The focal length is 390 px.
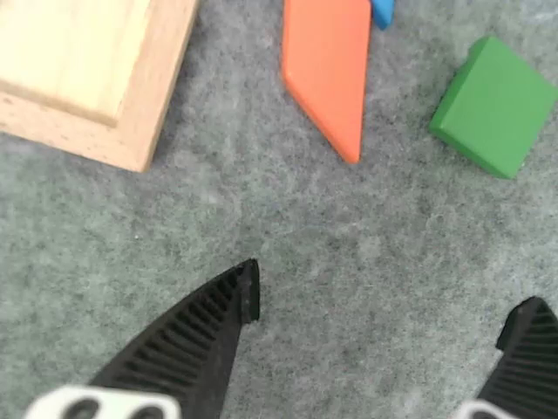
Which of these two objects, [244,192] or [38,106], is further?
[244,192]

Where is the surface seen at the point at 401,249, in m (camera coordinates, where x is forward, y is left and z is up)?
(0.143, -0.041, -0.014)

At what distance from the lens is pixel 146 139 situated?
10.8 cm

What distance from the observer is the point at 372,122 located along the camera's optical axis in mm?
134

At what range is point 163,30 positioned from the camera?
10.8 cm

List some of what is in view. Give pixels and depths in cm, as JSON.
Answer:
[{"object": "orange parallelogram", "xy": [330, 61], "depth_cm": 11.9}, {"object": "green square", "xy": [497, 105], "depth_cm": 13.3}]

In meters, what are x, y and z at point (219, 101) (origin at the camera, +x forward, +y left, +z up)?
(0.121, 0.021, 0.033)

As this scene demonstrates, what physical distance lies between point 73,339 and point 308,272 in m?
0.076

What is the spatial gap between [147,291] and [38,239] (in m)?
0.034

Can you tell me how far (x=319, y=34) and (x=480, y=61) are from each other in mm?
56

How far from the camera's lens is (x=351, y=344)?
0.143 meters

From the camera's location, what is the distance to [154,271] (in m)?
0.123

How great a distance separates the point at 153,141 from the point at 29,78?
0.123 ft

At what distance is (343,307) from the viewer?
0.140 meters

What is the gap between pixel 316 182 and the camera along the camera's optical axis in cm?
13.1

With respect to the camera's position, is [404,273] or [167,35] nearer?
[167,35]

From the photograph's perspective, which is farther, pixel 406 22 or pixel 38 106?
pixel 406 22

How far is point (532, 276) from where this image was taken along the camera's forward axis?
6.25 inches
